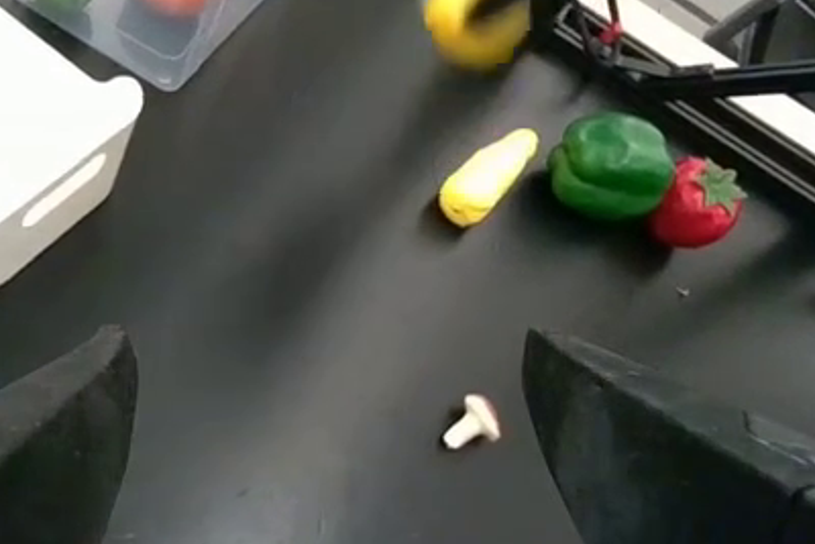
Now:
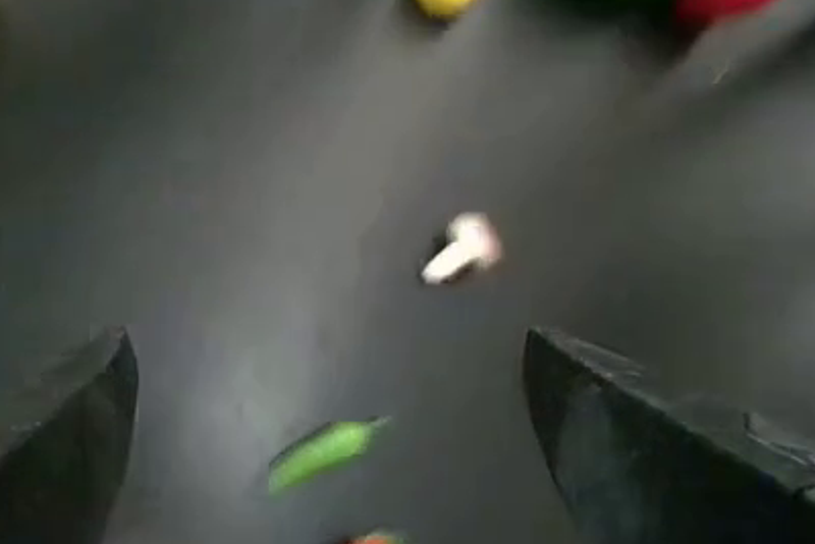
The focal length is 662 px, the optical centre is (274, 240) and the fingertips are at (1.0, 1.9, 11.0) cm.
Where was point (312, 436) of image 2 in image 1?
out of view
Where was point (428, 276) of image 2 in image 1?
[448, 441]
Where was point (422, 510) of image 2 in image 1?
out of view
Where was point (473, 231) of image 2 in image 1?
[481, 409]
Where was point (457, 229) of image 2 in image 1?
[468, 404]
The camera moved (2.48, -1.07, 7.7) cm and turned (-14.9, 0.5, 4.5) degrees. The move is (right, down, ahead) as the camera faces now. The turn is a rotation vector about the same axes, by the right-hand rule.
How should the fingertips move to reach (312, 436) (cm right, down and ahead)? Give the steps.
In image 1: out of view, so can't triangulate
Depth ≈ 30.5 cm
Right of the camera = (x − centre x) × depth ÷ focal length = (312 − 274) × 30.5 ÷ 662 = 1.8 cm
Down from the camera = (y − centre y) × depth ÷ focal length = (436 − 240) × 30.5 ÷ 662 = 9.0 cm
From the fingertips = (right, down, depth) − fingertips = (1.8, 9.0, 30.5) − (1.0, 1.9, 11.0) = (0.8, 7.1, 19.5) cm
Would the fingertips close on that exact spot? no
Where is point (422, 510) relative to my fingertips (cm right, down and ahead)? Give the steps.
In image 1: out of view, so can't triangulate
Depth ≈ 30.9 cm
Right of the camera = (x − centre x) × depth ÷ focal length = (422 − 274) × 30.9 ÷ 662 = 6.9 cm
Down from the camera = (y − centre y) × depth ÷ focal length = (510 − 240) × 30.9 ÷ 662 = 12.6 cm
From the fingertips = (right, down, depth) − fingertips = (6.9, 12.6, 30.9) − (1.0, 1.9, 11.0) = (5.9, 10.7, 19.9) cm
Would the fingertips close on that exact spot? no
